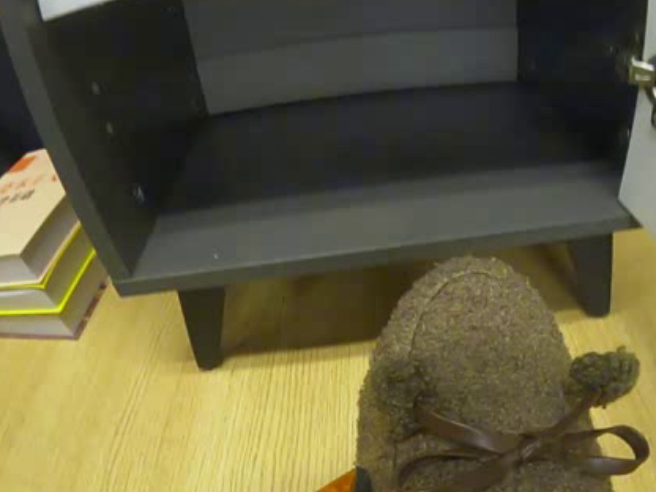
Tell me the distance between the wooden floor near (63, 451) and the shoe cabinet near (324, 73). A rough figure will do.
Somewhere around 48cm.

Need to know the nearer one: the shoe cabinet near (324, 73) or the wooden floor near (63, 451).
The wooden floor, by the look of it.

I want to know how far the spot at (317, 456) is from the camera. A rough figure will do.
Somewhere near 32cm.

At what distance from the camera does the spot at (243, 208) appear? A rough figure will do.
37cm.

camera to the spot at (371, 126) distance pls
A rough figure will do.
It's 46cm away.

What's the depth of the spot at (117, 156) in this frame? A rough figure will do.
It's 32cm away.

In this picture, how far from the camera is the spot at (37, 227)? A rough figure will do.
Estimated at 42cm.

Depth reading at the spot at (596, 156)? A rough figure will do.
Somewhere near 36cm.

